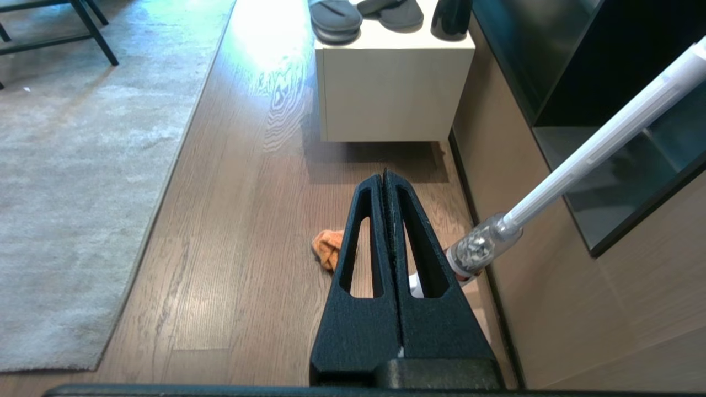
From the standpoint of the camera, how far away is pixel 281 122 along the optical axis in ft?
4.150

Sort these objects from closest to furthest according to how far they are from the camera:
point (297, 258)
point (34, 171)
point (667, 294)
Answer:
point (667, 294) < point (297, 258) < point (34, 171)

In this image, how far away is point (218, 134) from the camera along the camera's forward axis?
47.93 inches

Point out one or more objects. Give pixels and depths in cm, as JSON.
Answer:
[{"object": "cloth", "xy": [326, 246], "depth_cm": 88.7}]

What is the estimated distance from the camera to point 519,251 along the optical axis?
761 millimetres

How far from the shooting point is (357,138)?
105.4cm

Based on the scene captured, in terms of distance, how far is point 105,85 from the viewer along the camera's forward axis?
1.359 meters

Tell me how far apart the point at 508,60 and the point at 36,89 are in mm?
1632

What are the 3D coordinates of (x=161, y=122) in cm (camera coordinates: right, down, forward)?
(-66.7, -25.8, 124.1)

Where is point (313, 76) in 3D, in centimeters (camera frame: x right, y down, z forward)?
(-16.0, -48.5, 144.9)

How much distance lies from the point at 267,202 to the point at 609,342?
851mm

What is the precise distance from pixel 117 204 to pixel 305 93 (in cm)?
73.9

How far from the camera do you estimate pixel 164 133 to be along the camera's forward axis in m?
1.206

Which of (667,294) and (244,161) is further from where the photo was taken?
(244,161)

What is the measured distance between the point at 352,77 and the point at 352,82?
1.5cm

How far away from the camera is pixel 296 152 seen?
1175 mm

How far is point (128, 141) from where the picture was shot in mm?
1178

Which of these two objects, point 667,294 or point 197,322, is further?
point 197,322
